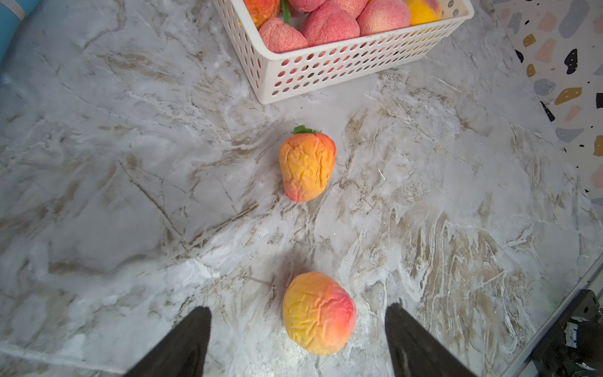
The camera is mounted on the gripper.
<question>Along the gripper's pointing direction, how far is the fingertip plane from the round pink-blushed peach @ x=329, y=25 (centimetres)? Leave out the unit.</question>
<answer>23.0</answer>
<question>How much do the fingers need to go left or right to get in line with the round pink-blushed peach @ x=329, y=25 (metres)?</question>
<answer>0.036 right</answer>
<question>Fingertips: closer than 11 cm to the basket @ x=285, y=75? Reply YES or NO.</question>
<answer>NO.</answer>
